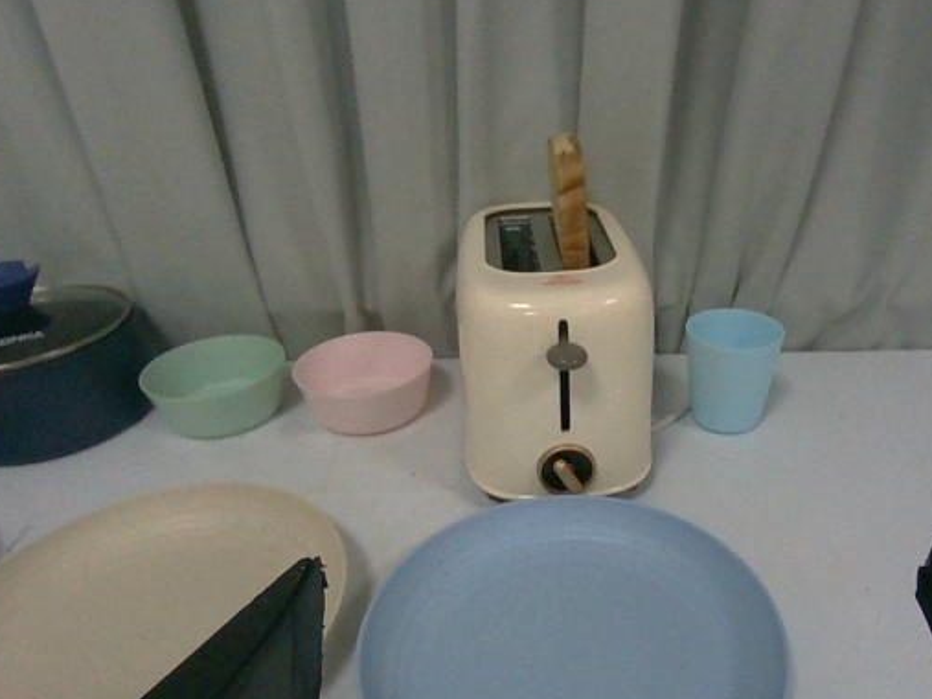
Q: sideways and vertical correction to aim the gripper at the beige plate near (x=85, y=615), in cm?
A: Go 27.5 cm left and 25.7 cm down.
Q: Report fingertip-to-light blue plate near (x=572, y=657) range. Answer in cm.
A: The gap is 31.9 cm.
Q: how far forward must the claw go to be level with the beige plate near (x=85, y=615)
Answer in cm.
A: 23.2 cm ahead.
